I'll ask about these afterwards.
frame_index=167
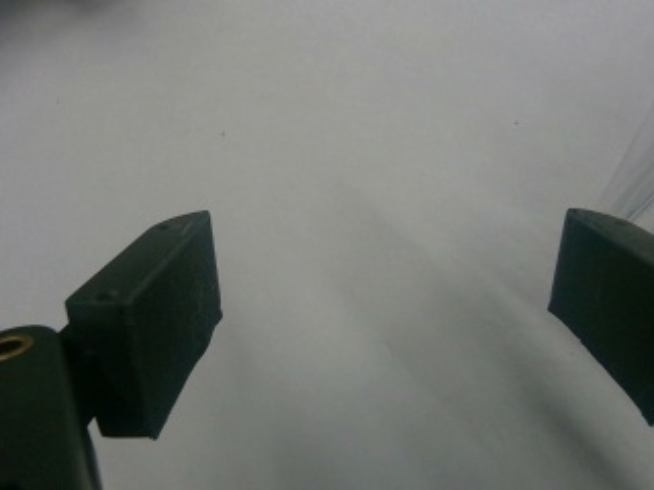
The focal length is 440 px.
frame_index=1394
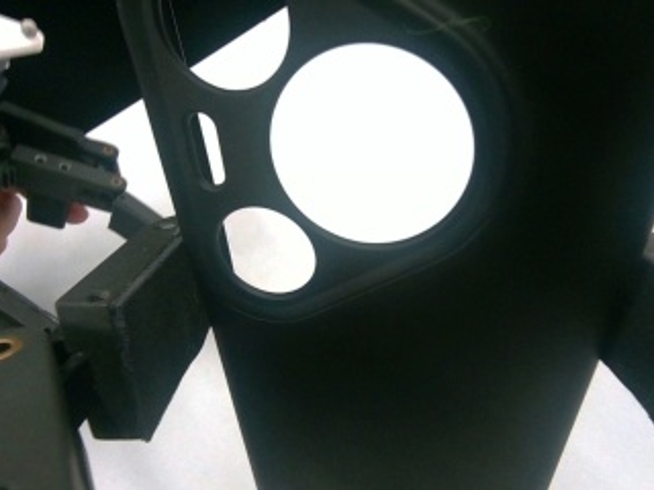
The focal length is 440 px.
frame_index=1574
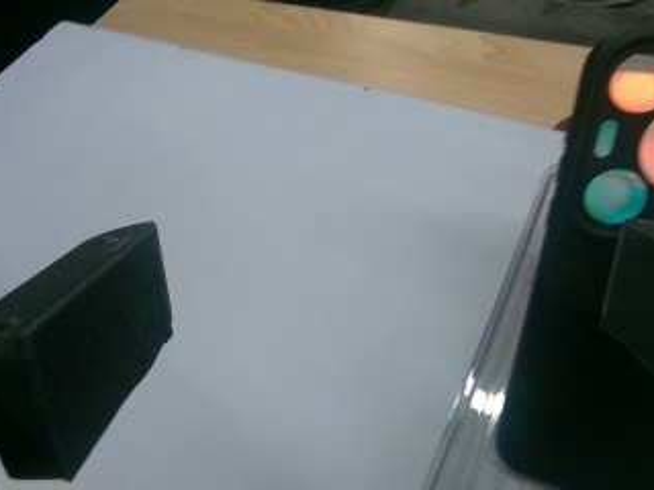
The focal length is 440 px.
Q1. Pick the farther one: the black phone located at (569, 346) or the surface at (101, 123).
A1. The more distant is the surface at (101, 123).

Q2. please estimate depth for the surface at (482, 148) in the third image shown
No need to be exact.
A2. The camera is 10 inches from the surface at (482, 148) in the third image shown.

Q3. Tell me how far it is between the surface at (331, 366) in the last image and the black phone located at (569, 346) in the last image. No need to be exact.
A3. Close to 4 inches.

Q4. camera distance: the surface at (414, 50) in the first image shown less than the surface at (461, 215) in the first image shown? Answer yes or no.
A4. no

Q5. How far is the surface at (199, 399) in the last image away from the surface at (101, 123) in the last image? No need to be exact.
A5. Somewhere around 11 inches.

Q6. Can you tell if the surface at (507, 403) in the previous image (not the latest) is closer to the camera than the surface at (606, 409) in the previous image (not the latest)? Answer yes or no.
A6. yes

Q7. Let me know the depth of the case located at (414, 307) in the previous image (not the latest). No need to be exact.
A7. That's 3 inches.

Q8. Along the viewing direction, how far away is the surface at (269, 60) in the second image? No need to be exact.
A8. Its depth is about 18 inches.

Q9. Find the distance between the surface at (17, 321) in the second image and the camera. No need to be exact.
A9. Roughly 7 inches from the viewpoint.

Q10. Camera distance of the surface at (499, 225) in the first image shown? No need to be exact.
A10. Around 5 inches.

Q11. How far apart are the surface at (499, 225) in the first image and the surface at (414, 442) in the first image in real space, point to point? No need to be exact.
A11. About 3 inches.

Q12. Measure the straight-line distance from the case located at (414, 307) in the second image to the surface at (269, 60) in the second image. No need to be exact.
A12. Estimated: 17 inches.

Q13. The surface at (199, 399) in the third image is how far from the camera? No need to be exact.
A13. I'd say 9 inches.

